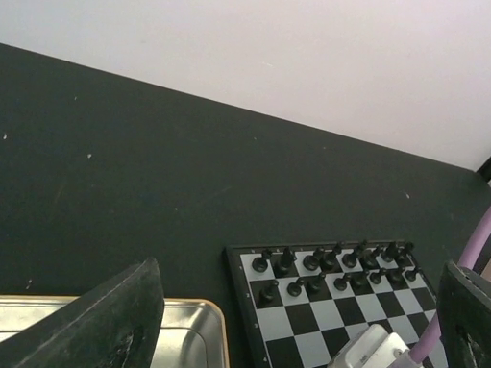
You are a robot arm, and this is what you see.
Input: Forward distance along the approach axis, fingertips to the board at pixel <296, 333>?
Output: 0.19 meters from the fingertips.
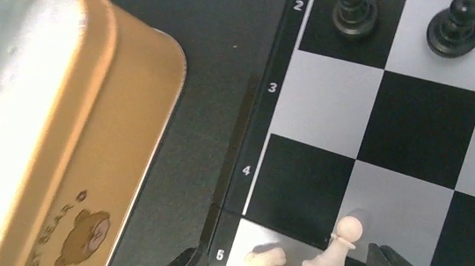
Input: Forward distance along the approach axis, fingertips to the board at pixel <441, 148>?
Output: 0.03 meters from the fingertips.
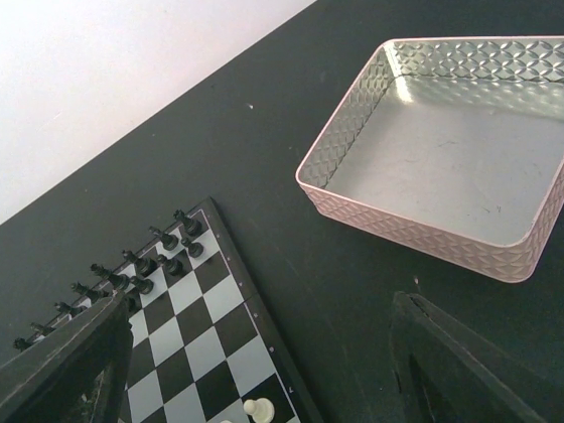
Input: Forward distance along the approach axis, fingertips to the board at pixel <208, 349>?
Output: 0.15 meters from the fingertips.
